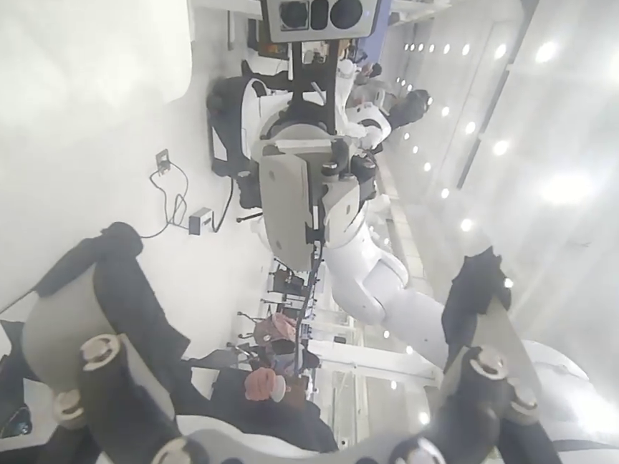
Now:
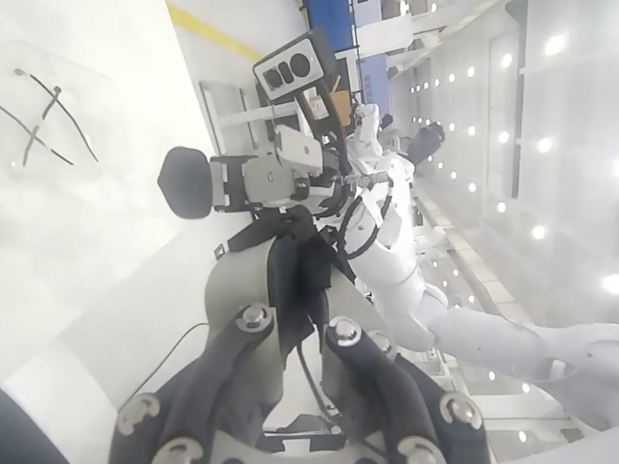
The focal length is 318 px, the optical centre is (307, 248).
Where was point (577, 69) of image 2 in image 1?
[554, 84]
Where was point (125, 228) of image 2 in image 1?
[32, 89]
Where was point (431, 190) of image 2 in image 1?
[391, 157]
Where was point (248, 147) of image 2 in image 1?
[221, 44]
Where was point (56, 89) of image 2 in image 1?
out of view
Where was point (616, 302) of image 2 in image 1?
hidden
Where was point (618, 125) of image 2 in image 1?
[564, 150]
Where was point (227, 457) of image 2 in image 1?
on the gripper
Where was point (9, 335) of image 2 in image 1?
out of view
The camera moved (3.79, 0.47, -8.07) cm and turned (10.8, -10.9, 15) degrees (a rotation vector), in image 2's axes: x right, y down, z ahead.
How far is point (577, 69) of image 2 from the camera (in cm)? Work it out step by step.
Match in image 1: (554, 84)
Lens distortion: small
Corrected for the turn = (554, 84) rotated by (-10.8, 10.9, -15) degrees = (584, 66)
Parallax in x = 584 - 577 = 7 px, too small to triangulate
Depth ≈ 454.3 cm
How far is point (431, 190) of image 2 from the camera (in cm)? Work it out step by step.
Match in image 1: (391, 157)
Lens distortion: small
Corrected for the turn = (391, 157) rotated by (-10.8, 10.9, -15) degrees = (434, 188)
Parallax in x = 434 - 431 = 3 px, too small to triangulate
Depth ≈ 714.5 cm
